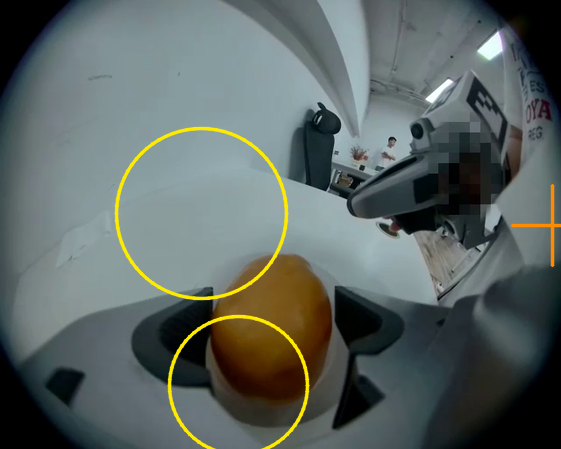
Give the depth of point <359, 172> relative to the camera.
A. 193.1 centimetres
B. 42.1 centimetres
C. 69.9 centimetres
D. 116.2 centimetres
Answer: D. 116.2 centimetres
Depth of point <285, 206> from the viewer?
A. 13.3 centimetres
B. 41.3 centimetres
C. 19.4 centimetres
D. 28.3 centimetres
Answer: D. 28.3 centimetres
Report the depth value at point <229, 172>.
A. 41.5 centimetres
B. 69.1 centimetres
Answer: A. 41.5 centimetres
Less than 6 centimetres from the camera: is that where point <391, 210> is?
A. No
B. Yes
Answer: A. No
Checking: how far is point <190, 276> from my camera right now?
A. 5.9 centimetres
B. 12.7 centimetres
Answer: B. 12.7 centimetres
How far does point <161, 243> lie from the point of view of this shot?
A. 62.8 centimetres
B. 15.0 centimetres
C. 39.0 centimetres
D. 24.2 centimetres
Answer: B. 15.0 centimetres
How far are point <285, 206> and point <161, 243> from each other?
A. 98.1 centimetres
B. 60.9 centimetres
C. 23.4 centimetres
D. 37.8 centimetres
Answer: C. 23.4 centimetres
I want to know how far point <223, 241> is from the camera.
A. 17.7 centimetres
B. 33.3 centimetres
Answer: A. 17.7 centimetres
